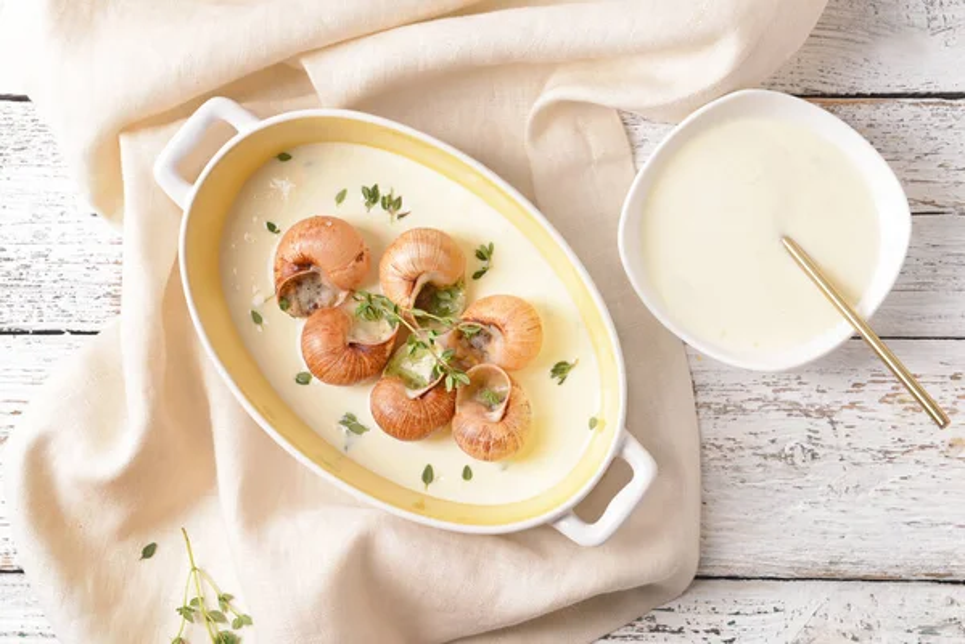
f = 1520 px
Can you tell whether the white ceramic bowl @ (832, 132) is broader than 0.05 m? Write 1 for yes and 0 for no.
1
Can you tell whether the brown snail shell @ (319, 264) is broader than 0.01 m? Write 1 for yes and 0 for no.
1
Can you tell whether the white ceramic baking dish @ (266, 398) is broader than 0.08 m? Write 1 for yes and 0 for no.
1
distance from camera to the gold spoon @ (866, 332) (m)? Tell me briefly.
The range from the camera to the gold spoon @ (866, 332) is 0.558 m.
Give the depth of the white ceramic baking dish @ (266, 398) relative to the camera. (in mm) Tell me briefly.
Along the camera's viewing axis, the white ceramic baking dish @ (266, 398) is 592 mm out.
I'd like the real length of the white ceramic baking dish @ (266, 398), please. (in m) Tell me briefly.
The length of the white ceramic baking dish @ (266, 398) is about 0.223 m.
